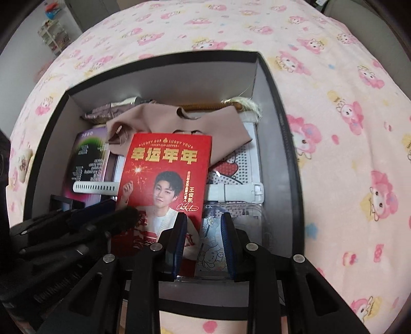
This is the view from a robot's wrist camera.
deeper of the point at (88,125) and the red card at (167,175)	The point at (88,125)
the pink cloth at (164,116) distance to camera	16.6 cm
distance camera to the point at (142,95)	19.6 cm
range to the point at (114,221)	10.1 cm
camera range gap the point at (164,158) over the point at (84,231)	8.0 cm
sensor-to-point at (180,117) distance	16.7 cm
3D distance between the red card at (167,175) and the pink cloth at (164,116)	6.9 cm
range to the point at (124,167)	15.3 cm
